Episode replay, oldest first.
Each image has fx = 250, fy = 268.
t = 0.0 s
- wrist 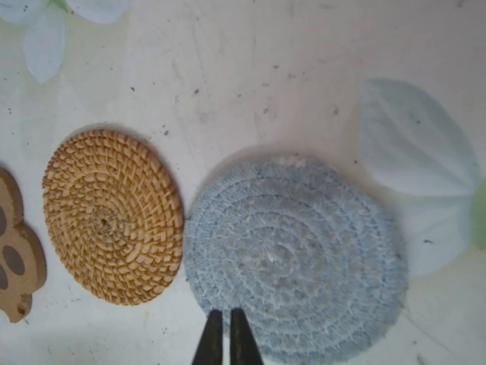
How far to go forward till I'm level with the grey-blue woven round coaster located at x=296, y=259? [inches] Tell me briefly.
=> 1.4 in in the pointing direction.
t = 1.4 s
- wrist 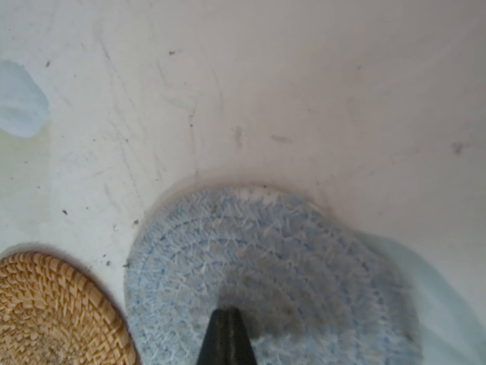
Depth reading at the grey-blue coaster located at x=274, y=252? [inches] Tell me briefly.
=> Depth: 3.4 in.
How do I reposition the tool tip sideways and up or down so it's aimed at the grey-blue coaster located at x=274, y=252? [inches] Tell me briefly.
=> 0.7 in right and 1.1 in up in the gripper frame.
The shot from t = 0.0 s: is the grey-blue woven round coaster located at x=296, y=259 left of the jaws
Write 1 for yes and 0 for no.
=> 0
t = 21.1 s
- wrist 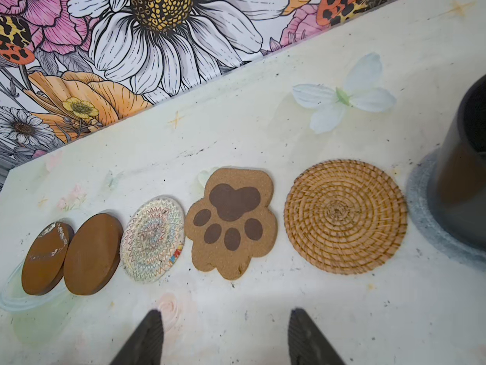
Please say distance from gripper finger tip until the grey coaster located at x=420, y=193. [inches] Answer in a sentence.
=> The gap is 8.4 in.
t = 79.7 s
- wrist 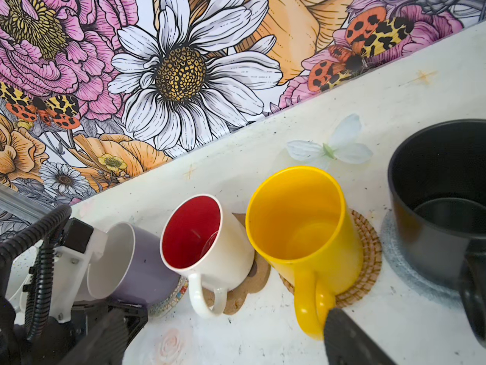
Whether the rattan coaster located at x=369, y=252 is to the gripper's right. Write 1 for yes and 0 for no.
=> 1
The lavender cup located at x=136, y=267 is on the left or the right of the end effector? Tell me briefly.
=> Left, as far as I can tell.
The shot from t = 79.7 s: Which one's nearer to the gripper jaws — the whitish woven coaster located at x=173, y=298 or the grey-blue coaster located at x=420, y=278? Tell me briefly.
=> The grey-blue coaster.
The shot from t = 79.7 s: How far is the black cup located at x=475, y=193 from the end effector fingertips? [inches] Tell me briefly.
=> 9.3 in from the fingertips.
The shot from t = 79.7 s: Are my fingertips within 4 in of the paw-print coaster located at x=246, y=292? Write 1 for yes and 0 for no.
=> 0
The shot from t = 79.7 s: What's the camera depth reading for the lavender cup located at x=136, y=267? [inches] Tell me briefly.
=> About 11.4 in from the camera.
